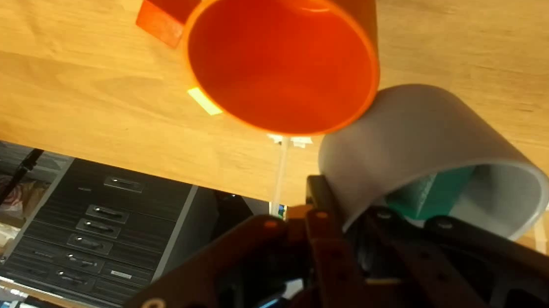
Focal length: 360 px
**Question:** If I'm looking through this camera, how far away is pixel (485, 44)? A rough figure will do.
**Answer:** Maybe 25 centimeters.

**Question:** I need to know which of pixel (480, 219) and pixel (464, 99) is farther from the camera.
**Answer:** Probably pixel (464, 99).

**Question:** Camera-to-pixel (69, 255) range? A rough figure will do.
**Answer:** Somewhere near 145 centimeters.

**Question:** which one is more distant pixel (5, 61) or pixel (413, 15)
**Answer:** The farther one is pixel (5, 61).

**Question:** does the camera sit more than 40 centimeters from pixel (509, 112)
**Answer:** no

**Question:** How far is pixel (464, 99) from pixel (5, 61)? A rough figure will do.
**Answer:** It's about 47 centimeters.

